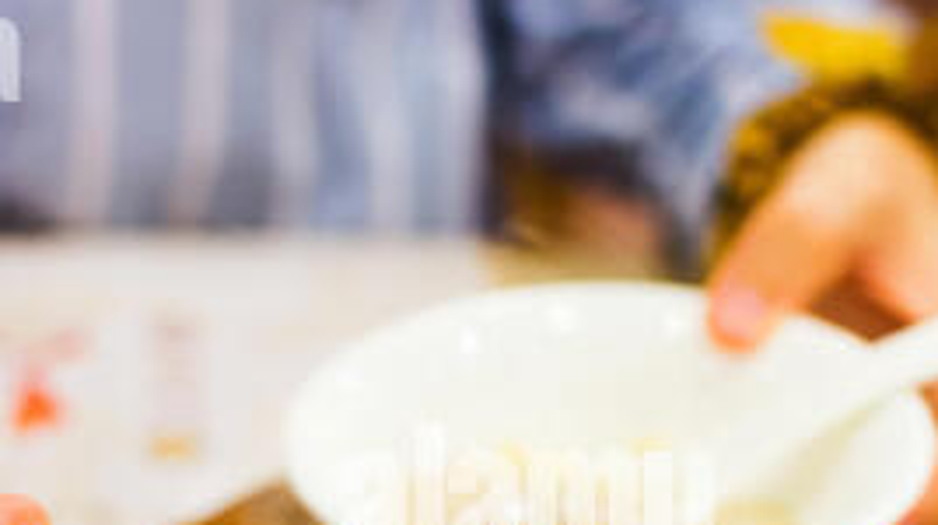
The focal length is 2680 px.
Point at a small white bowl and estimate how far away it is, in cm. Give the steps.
Pixel: (596, 407)
Edge pixels: (295, 407), (925, 484)
Size in pixels = √((925 − 295)² + (484 − 407)²) = 635 px
Real size ≈ 11.3 cm
Depth = focal length × real size ÷ size in pixels = 2680 × 11.3 ÷ 635 = 47.7 cm
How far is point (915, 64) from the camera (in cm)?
48.6
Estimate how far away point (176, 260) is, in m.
0.60
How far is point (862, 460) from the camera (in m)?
0.45
